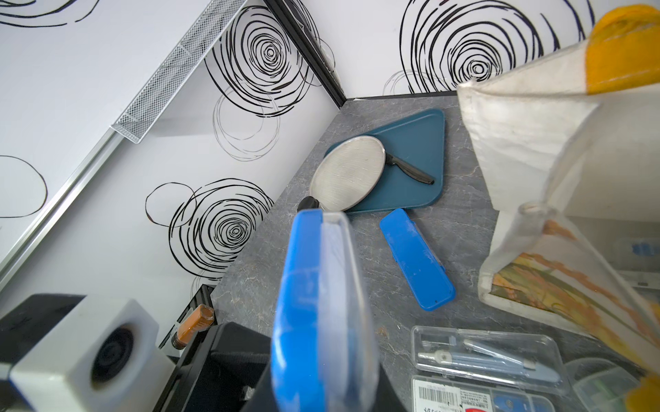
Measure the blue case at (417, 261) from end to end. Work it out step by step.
Actual size ≈ 15.4 cm
Edges: (391, 212), (441, 304)
Apparent size = √((441 - 391)² + (304 - 212)²) = 105 px
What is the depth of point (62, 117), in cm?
46.7
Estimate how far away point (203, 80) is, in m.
0.588
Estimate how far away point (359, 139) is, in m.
0.559
